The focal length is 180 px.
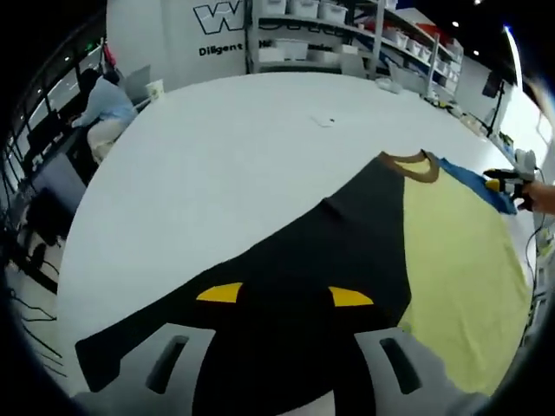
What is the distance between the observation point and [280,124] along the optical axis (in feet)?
0.952

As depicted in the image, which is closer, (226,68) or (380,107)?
(380,107)

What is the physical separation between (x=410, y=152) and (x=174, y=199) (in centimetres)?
37.1

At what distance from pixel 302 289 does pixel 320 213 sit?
2.88 inches

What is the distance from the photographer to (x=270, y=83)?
1.674 feet

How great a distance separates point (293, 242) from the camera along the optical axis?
148mm

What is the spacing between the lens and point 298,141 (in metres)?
0.253

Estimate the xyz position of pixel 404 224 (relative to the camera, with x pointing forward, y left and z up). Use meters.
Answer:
(0.159, -0.127, -0.018)

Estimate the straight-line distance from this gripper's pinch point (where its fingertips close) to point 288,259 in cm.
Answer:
1.8

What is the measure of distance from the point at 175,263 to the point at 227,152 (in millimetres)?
158

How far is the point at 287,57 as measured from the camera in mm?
1549

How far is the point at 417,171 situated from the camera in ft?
0.722

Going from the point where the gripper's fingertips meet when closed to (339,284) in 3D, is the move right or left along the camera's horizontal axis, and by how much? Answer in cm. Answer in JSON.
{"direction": "right", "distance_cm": 4.5}

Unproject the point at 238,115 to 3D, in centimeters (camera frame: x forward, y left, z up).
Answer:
(31.9, 8.3, 17.8)

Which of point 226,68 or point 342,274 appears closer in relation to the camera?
point 342,274

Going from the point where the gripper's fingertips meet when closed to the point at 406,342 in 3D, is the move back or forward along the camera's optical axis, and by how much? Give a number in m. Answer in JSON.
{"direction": "back", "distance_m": 0.077}

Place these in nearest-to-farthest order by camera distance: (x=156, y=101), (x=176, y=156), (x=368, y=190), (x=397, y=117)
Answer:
(x=368, y=190) → (x=176, y=156) → (x=397, y=117) → (x=156, y=101)

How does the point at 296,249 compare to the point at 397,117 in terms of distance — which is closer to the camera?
the point at 296,249

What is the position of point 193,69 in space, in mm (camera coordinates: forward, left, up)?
(1580, 1061, 1675)

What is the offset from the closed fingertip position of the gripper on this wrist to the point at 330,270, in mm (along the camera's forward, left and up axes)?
(5, -40, 3)

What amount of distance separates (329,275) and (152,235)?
168 millimetres

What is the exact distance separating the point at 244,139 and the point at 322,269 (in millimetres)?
210

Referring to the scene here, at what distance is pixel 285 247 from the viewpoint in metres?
0.145

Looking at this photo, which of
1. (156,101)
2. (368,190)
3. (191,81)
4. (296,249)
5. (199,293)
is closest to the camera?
(199,293)

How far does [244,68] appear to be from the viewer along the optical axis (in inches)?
71.28

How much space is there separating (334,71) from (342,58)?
24.2 cm

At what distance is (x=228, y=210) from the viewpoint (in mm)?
172
